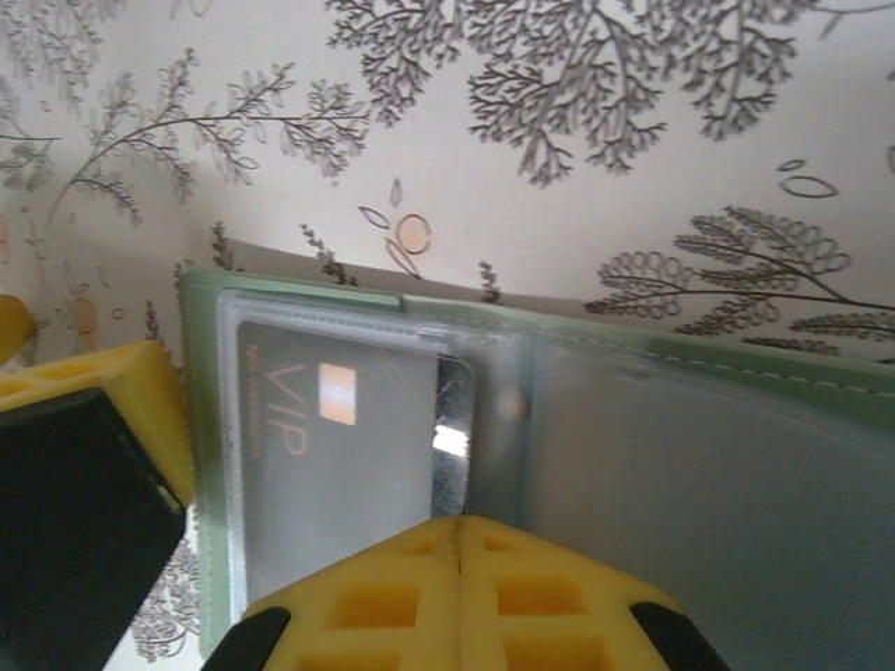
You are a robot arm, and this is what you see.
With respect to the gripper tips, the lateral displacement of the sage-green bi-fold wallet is 38 mm to the right.
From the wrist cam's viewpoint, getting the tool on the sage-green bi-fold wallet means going up.
